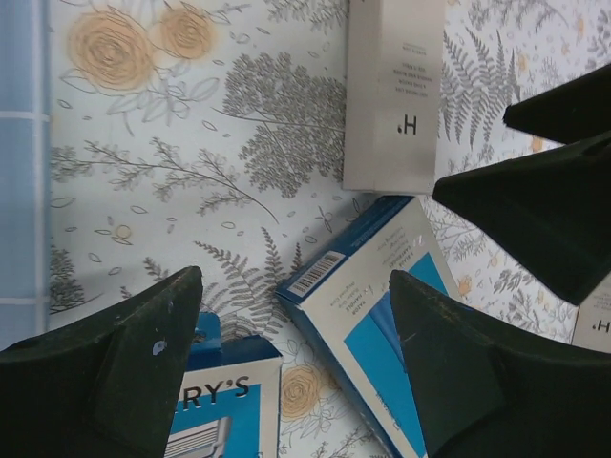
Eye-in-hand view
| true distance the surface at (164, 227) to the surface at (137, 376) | 5 inches. |
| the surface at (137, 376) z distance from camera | 4 inches. |
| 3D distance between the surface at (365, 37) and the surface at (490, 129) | 7 inches. |
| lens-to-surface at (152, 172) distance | 8 inches. |
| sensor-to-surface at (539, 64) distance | 15 inches. |
